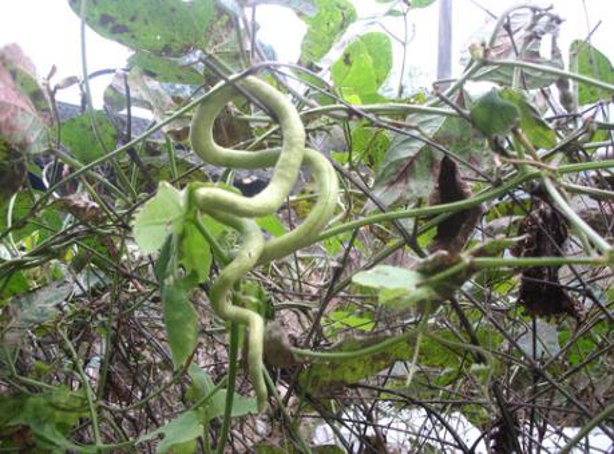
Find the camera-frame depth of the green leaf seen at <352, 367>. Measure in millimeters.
About 1365mm.
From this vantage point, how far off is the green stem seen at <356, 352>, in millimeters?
About 1089mm.
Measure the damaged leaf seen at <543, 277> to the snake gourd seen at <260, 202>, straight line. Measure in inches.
About 18.1in.
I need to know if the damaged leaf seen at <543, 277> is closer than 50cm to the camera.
No.
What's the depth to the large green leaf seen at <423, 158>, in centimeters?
About 121.9cm.
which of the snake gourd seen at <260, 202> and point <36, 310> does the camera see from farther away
Point <36, 310>.
